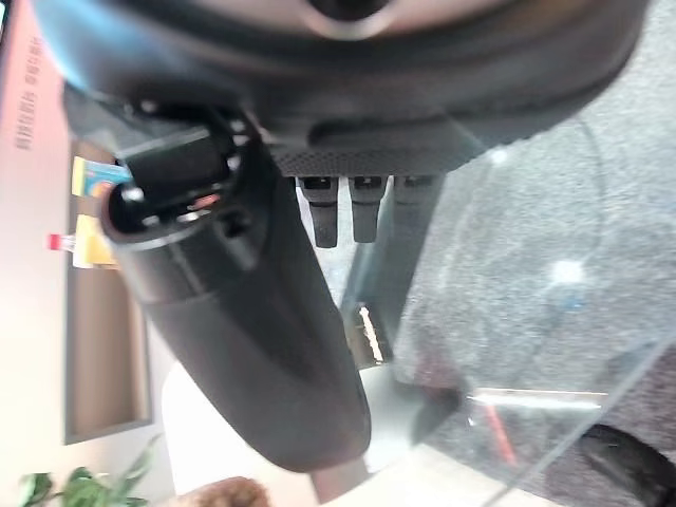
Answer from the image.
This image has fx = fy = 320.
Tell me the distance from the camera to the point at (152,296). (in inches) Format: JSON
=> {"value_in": 2.5}
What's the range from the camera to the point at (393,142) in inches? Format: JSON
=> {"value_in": 2.5}
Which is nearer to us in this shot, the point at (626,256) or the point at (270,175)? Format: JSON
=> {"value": "point at (270,175)"}
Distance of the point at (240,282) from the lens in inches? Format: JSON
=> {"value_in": 2.4}
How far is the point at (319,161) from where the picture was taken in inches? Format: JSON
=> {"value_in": 2.8}
